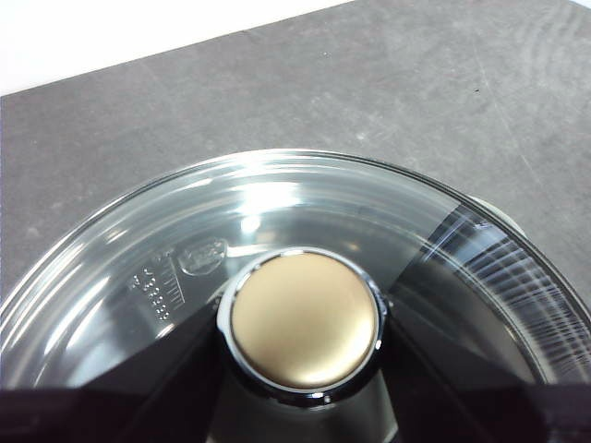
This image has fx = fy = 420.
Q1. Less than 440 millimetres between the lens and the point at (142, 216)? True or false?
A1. True.

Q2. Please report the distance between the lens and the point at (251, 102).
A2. 503 millimetres.

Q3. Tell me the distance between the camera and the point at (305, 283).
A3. 107 millimetres.

